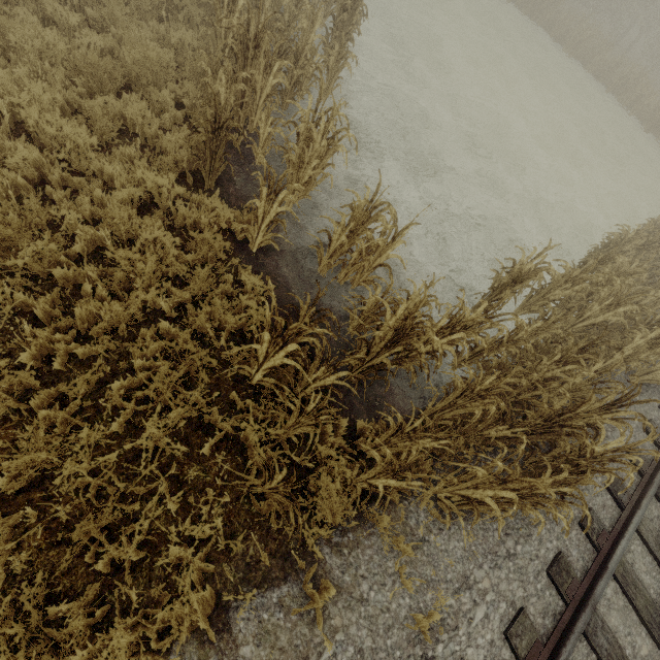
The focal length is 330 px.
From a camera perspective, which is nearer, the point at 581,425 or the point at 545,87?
the point at 581,425

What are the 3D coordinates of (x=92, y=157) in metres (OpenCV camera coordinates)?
(-3.33, -2.42, 4.62)

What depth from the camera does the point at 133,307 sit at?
3986 mm

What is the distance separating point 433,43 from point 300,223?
1411 centimetres

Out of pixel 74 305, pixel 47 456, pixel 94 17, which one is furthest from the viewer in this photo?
pixel 94 17

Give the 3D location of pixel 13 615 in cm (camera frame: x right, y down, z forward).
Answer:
(-271, 244, 283)

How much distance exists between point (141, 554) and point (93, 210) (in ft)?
14.3

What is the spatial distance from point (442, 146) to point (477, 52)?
1137 centimetres

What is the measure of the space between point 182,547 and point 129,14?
890 cm

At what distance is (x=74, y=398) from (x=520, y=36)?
31.9 m

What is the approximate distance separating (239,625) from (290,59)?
30.3 feet

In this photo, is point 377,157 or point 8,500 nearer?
point 8,500

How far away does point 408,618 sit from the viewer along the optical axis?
3553 millimetres

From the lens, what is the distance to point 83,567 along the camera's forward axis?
3.16 metres

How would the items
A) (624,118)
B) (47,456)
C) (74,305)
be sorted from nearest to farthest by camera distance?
1. (47,456)
2. (74,305)
3. (624,118)

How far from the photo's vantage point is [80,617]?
112 inches

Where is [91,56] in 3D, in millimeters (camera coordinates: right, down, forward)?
(-3657, -4194, 5055)

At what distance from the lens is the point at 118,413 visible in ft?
12.5

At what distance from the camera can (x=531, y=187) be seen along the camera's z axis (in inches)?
466

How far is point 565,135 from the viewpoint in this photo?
656 inches

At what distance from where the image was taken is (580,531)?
15.6ft

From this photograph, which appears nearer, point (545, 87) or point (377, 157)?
point (377, 157)

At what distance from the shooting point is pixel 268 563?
11.7 ft
